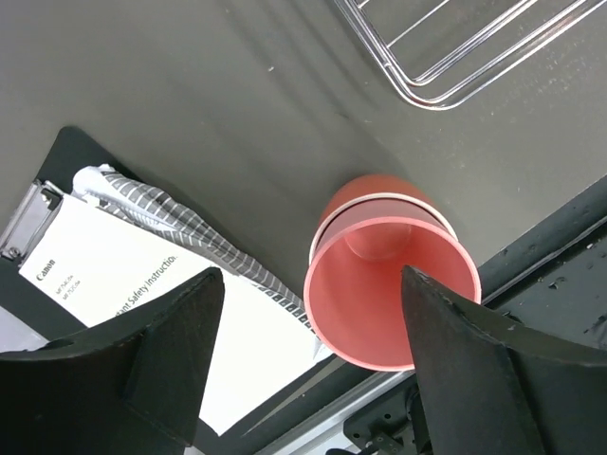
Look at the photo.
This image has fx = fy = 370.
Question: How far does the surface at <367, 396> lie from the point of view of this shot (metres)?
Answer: 0.358 m

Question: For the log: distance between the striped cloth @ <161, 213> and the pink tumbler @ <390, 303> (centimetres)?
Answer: 17.9 cm

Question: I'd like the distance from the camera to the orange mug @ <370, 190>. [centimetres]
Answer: 20.8 cm

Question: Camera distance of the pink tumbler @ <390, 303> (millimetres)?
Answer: 227 mm

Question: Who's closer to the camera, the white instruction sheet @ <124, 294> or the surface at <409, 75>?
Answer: The surface at <409, 75>

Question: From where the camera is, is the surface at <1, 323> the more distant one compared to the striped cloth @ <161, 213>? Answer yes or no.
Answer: Yes

